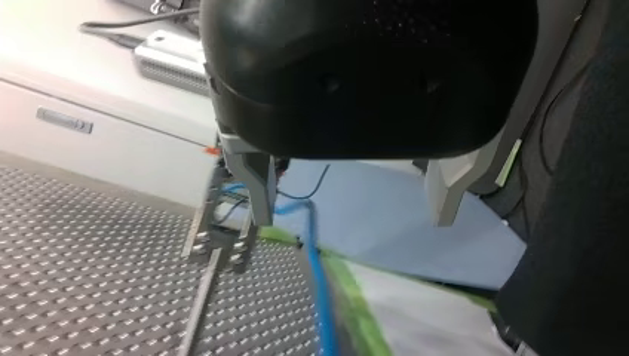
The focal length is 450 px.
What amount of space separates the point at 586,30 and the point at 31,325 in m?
1.211

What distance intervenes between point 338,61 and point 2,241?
0.422 m

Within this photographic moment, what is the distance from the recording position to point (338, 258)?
2.363ft

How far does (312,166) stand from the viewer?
1.072 metres

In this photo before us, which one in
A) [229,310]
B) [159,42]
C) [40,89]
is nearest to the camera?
[159,42]

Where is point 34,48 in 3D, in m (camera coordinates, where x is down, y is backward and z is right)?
(-0.367, -1.151, -0.726)

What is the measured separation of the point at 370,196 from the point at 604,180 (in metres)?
0.474

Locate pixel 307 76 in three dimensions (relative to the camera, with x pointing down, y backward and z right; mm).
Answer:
(-20, -78, -2)

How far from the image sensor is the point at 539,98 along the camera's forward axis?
113.6cm

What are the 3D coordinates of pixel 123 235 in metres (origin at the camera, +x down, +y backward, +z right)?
(0.047, -0.494, -0.213)

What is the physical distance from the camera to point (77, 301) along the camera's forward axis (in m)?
0.342

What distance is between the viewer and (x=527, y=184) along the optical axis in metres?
1.085

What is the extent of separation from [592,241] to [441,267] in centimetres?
26.0

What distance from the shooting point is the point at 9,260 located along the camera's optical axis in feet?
1.195

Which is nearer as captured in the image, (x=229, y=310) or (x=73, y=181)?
(x=229, y=310)

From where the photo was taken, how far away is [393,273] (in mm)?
756

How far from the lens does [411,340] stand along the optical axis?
50.6 cm

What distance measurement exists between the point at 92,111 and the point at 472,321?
3.002 ft

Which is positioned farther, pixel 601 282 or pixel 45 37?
pixel 45 37

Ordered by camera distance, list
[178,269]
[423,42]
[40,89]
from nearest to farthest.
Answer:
[423,42]
[178,269]
[40,89]

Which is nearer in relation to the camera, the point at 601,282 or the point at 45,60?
the point at 601,282

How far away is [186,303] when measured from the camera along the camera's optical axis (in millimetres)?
398

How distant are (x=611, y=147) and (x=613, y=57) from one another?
131 millimetres
